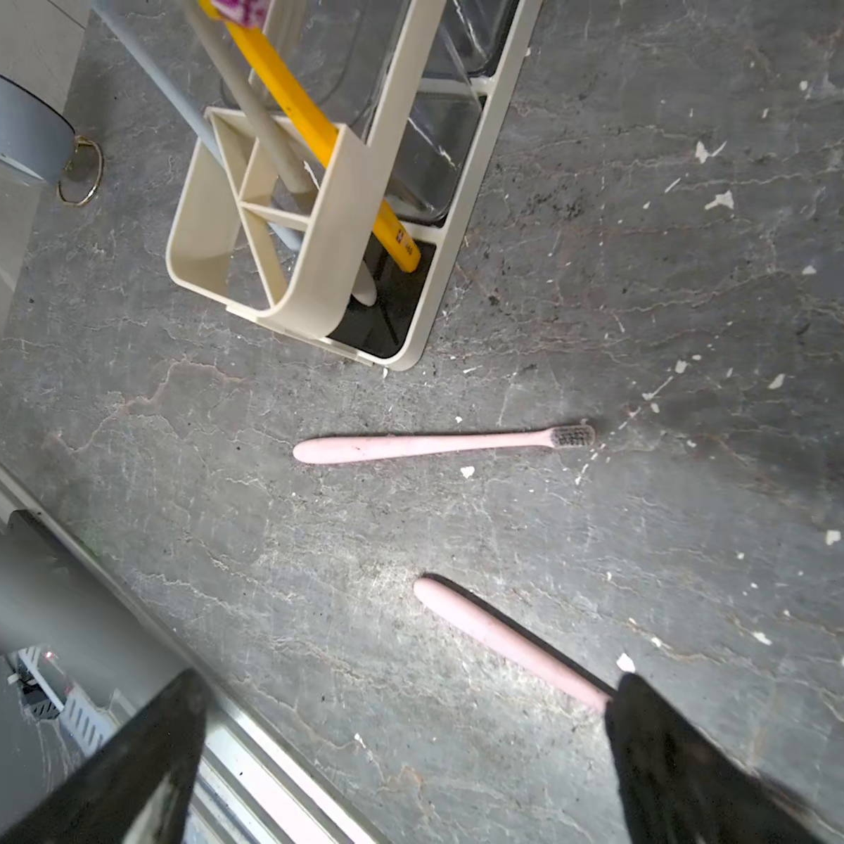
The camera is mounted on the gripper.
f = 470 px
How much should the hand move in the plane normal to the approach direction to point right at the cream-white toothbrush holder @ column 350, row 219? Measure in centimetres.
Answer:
left: 2.7, then up: 7.1
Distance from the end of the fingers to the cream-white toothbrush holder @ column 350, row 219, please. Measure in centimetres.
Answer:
15.7
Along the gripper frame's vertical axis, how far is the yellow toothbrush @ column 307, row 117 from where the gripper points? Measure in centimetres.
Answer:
up: 10.3
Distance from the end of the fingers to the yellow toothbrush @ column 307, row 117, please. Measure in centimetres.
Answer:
17.0
